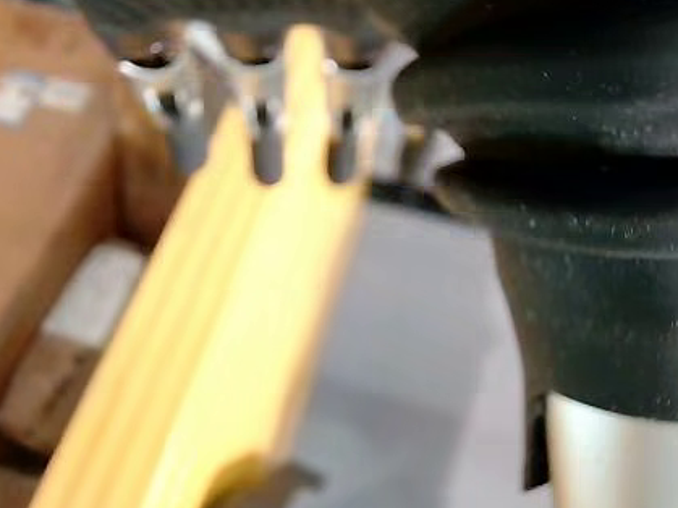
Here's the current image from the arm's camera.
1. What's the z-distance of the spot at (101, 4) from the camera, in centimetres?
approximately 8.3 cm
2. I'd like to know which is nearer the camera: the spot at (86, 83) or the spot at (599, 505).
the spot at (599, 505)
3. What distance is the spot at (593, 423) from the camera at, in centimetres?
approximately 6.7 cm
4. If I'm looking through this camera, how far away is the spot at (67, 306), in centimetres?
approximately 41.9 cm
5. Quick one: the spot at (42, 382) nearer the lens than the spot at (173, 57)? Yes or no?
no
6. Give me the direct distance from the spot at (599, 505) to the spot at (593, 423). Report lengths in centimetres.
approximately 1.4 cm
